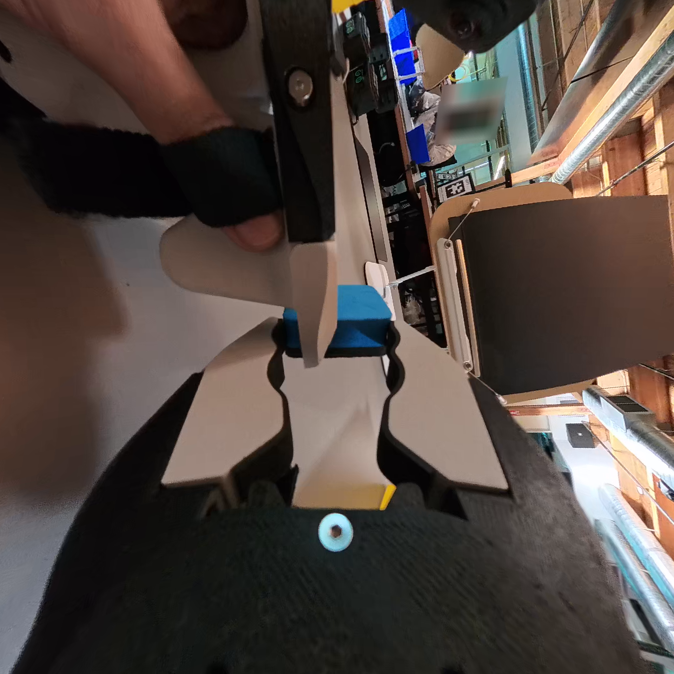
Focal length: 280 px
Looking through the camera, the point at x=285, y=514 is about 5.3 cm away.
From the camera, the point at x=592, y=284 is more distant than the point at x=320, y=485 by 18.8 cm.
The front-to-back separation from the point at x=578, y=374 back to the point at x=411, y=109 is 176.5 cm.
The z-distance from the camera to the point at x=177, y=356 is 15.8 cm.
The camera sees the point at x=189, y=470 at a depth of 6.4 cm.
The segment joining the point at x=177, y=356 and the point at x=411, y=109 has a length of 280.8 cm.
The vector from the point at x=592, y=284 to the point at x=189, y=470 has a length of 60.6 cm.
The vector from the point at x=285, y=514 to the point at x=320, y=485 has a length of 24.2 cm.
